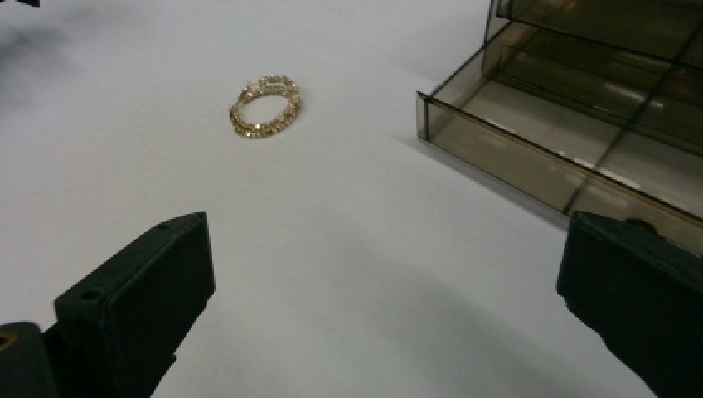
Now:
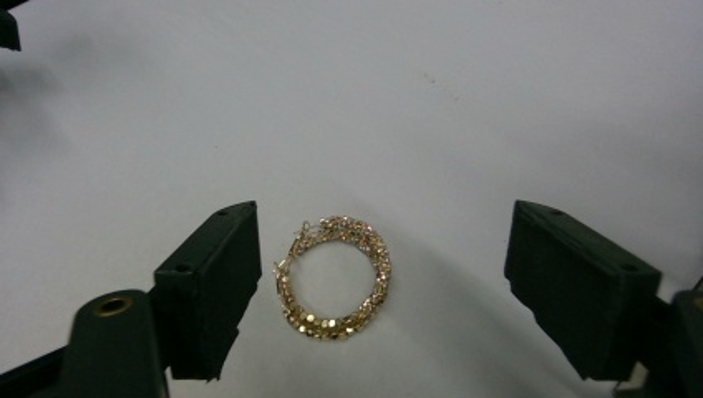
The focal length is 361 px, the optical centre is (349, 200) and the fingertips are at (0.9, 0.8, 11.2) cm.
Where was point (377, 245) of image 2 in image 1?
[292, 86]
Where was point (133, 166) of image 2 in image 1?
[131, 75]
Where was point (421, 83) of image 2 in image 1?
[331, 13]
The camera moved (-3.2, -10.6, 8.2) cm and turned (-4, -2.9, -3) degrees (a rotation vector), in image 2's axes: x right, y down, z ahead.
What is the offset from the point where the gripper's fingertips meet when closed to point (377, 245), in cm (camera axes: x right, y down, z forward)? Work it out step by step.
Same point in image 1: (292, 86)
Lens distortion: small
Corrected for the turn = (292, 86) rotated by (4, 2.9, 3) degrees = (316, 56)
Shift in y = 56 - 245 = -189 px
Pixels from centre = 56 - 200 = -144 px
Depth = (focal length * move down - pixels from centre * move ahead) / shift = (361 * (-10.6) - (-144) * 8.2) / (-189) = (-3826.6 - (-1180.8)) / (-189) = -2645.8 / (-189) = 14.0 cm
Right of the camera = (x - centre x) * depth / focal length = (377 - 349) * 14.0 / 361 = 1.1 cm
Down from the camera = (y - centre y) * depth / focal length = (245 - 200) * 14.0 / 361 = 1.7 cm
Offset = (right, down, depth) - fingertips = (1.1, 1.7, 14.0) - (0.9, 0.8, 11.2) = (0.2, 0.9, 2.8) cm
Between the fingers? no
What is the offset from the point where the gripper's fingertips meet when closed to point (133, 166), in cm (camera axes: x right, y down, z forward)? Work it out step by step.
Same point in image 1: (131, 75)
Lens distortion: small
Corrected for the turn = (131, 75) rotated by (4, 2.9, 3) degrees = (157, 39)
Shift in y = 39 - 166 = -127 px
Pixels from centre = 39 - 200 = -161 px
Depth = (focal length * move down - pixels from centre * move ahead) / shift = (361 * (-10.6) - (-161) * 8.2) / (-127) = (-3826.6 - (-1320.2)) / (-127) = -2506.4 / (-127) = 19.7 cm
Right of the camera ~ -11.9 cm
Down from the camera ~ -1.8 cm
Offset = (right, down, depth) - fingertips = (-11.9, -1.8, 19.7) - (0.9, 0.8, 11.2) = (-12.8, -2.6, 8.5) cm
Between the fingers? no
